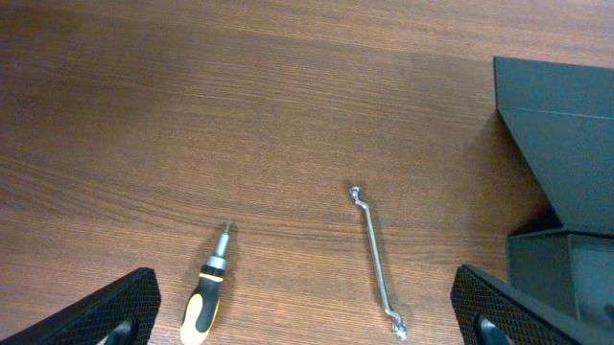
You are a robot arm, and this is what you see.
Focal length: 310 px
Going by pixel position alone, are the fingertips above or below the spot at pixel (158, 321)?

The fingertips appear above the spot at pixel (158, 321) in the photo.

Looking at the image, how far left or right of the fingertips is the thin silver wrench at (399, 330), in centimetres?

Estimate: 9.3 cm right.

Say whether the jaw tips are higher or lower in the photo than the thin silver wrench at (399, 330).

In the photo, the jaw tips appear higher than the thin silver wrench at (399, 330).

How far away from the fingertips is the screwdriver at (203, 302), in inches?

That's about 9.7 in.

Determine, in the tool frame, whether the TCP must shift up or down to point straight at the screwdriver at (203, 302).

Move down.

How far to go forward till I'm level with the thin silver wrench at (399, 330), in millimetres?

Something like 140 mm.

